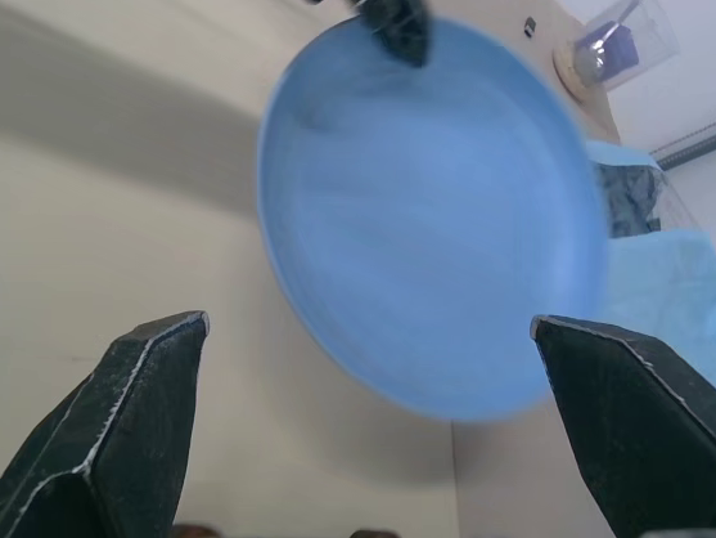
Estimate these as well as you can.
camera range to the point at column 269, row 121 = 189 mm.
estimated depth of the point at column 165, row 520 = 73 mm.
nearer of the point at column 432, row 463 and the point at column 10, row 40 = The point at column 10, row 40.
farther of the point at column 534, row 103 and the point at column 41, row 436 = The point at column 534, row 103.
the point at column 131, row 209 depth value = 233 mm.
